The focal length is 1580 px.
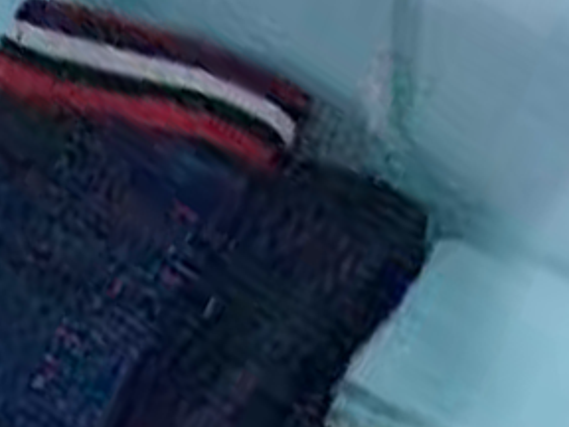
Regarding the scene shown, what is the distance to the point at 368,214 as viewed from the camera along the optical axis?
798 millimetres

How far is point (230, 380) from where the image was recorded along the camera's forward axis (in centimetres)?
76.6

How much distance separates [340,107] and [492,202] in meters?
0.087

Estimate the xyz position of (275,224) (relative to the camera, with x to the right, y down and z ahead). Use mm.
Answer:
(-5, 5, 791)

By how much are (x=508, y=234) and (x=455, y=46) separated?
9.6 cm

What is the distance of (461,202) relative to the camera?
79.6 centimetres

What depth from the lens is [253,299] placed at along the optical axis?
0.784 metres

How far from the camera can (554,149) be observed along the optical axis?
0.781m

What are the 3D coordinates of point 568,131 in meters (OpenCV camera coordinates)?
(0.134, -0.039, 0.778)

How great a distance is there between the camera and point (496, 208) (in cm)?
79.3

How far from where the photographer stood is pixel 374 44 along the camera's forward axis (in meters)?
0.776

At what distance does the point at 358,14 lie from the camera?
776mm

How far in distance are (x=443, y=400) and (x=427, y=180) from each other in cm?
11.4

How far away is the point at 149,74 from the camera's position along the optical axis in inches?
32.00

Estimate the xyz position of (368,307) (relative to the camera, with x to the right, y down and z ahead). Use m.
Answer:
(0.041, 0.046, 0.795)
